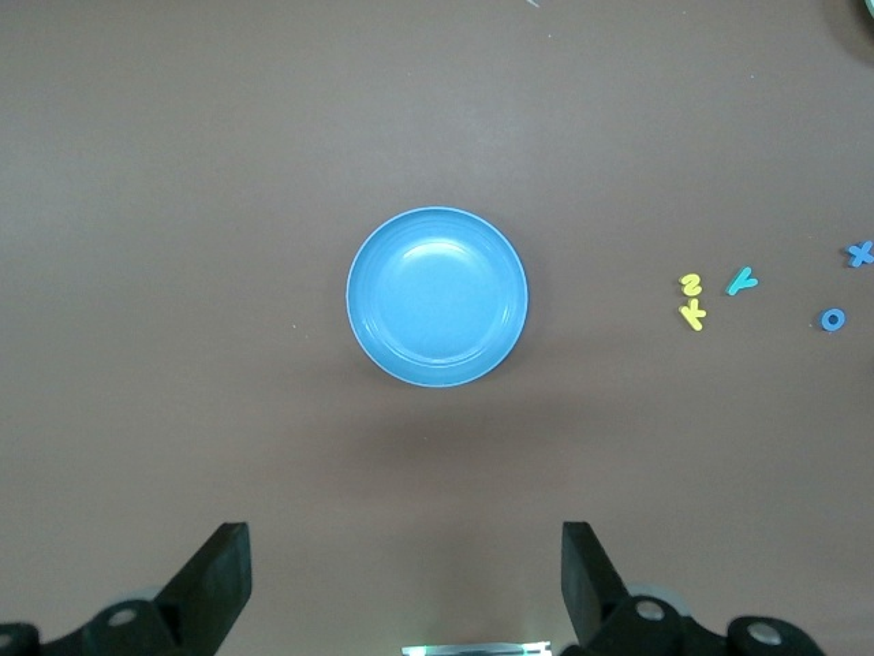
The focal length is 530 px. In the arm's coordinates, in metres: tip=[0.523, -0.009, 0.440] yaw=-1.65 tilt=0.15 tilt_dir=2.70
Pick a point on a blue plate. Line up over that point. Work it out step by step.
Blue plate: pixel (439, 287)
Going straight down, the gripper lands at: (452, 301)
Offset right in the image ≈ -0.014 m
Offset up in the image ≈ 0.016 m
Image right, in the arm's axes = (cos(yaw), sin(yaw)) = (cos(-1.65), sin(-1.65)) = (-0.079, -0.997)
Image up, in the arm's axes = (-sin(yaw), cos(yaw)) = (0.997, -0.079)
Move = offset right × image right + offset up × image up = -0.014 × (-0.079, -0.997) + 0.016 × (0.997, -0.079) = (0.017, 0.013) m
New position = tip + move = (0.523, -0.009) + (0.017, 0.013) = (0.540, 0.004) m
Distance to move = √(0.017² + 0.013²) = 0.021 m
Lined up before moving (within 0.02 m)? 0.021 ≥ 0.02, so no
